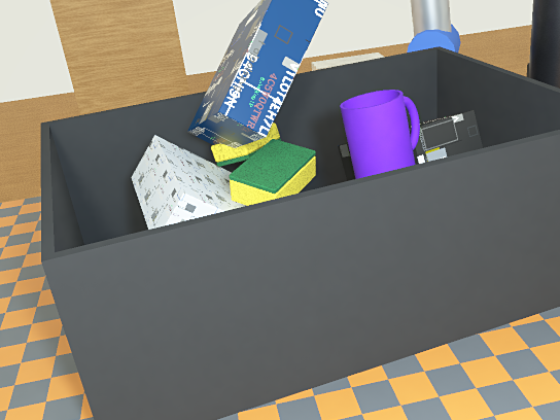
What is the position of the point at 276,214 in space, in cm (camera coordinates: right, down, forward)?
(-0.3, 0.4, 58.4)

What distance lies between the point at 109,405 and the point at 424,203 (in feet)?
1.161

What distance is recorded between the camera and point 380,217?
24.47 inches

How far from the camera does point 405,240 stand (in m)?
0.642

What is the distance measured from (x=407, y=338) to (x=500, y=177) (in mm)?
196

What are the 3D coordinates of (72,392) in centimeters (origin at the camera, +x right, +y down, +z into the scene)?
(-22.7, 20.1, 72.2)

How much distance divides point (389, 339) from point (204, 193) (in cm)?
25.3

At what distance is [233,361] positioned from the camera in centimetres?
63.4

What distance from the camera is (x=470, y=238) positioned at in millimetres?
668

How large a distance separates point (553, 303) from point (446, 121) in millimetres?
249

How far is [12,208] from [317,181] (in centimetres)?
56.4

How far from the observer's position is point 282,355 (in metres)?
0.651

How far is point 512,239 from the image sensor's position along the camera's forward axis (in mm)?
687

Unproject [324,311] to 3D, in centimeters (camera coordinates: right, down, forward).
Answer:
(4.5, 10.1, 64.5)

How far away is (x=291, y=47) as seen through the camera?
0.718 metres

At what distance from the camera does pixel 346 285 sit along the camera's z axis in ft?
2.103

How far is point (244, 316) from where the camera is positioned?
0.617 metres

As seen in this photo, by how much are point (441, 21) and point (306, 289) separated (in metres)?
0.612
